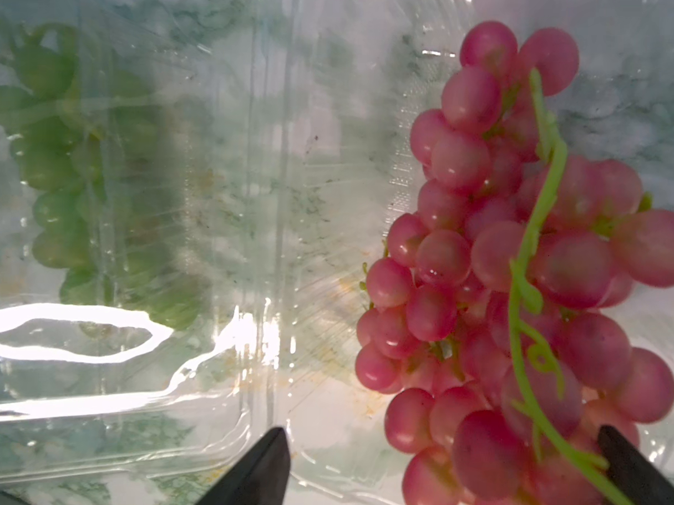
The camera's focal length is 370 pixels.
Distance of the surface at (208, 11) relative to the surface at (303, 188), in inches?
Around 3.4 inches, point to point.

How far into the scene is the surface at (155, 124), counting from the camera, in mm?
The depth is 215 millimetres.

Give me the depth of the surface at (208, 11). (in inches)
7.4 inches, roughly.

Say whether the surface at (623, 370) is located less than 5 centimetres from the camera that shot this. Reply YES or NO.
NO

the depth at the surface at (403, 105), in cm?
Depth: 15.4 centimetres.

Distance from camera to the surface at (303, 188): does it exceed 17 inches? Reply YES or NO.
NO

